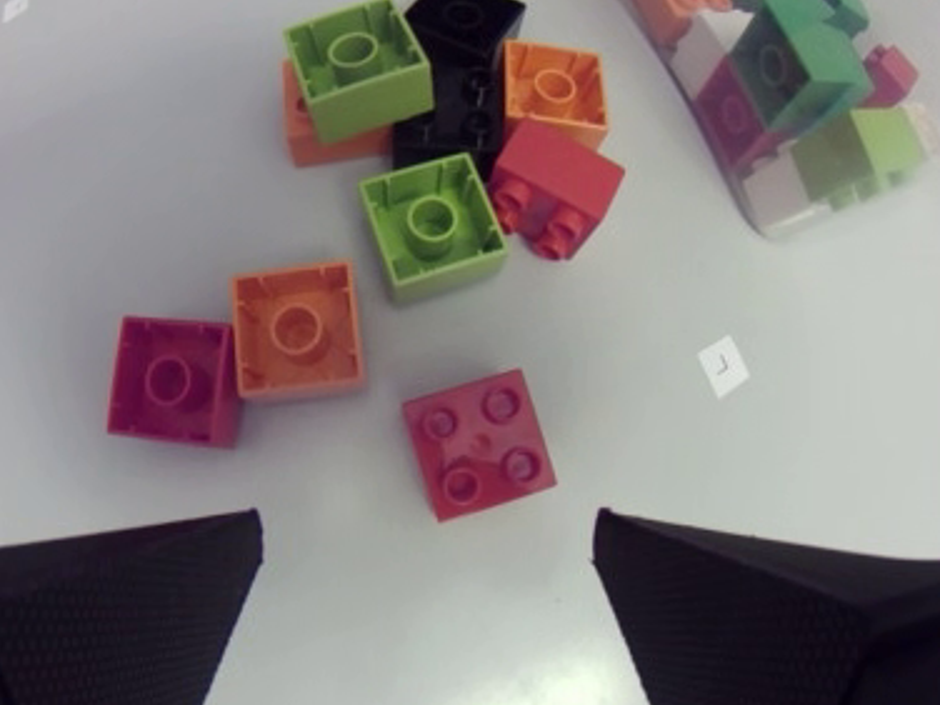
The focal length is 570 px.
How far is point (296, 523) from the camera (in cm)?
15.3
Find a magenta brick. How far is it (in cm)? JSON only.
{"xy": [173, 376], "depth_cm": 14.0}
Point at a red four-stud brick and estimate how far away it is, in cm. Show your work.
Location: (478, 443)
Opposite edges: (418, 464), (539, 426)
Span in pixels = sqrt((539 - 418)^2 + (464 - 426)^2) = 127 px
Actual span: about 3.2 cm
Distance from the camera = focal length * actual span / span in pixels = 570 * 3.2 / 127 = 14.4 cm
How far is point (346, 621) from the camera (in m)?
0.149
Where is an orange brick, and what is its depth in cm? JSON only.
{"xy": [296, 326], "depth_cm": 14.6}
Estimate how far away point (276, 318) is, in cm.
13.9
